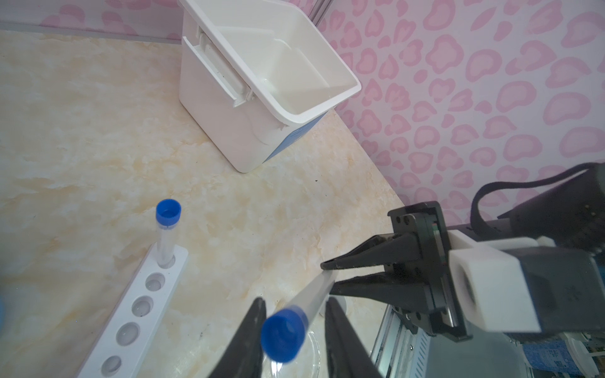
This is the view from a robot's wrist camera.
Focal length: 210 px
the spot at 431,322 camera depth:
17.5 centimeters
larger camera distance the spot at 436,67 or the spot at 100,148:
the spot at 436,67
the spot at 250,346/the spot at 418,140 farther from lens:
the spot at 418,140
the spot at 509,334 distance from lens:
10.2 centimeters
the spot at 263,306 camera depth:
8.9 centimeters
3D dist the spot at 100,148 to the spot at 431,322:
42.5 centimeters
